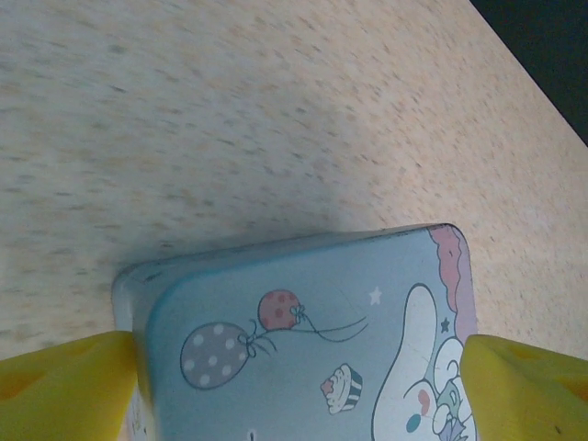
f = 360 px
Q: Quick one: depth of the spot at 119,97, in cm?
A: 14.5
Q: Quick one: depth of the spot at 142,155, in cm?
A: 14.9
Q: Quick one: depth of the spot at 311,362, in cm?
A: 10.1
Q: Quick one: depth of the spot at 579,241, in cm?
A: 41.0
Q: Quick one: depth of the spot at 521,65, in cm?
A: 34.7
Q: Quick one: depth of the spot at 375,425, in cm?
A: 11.3
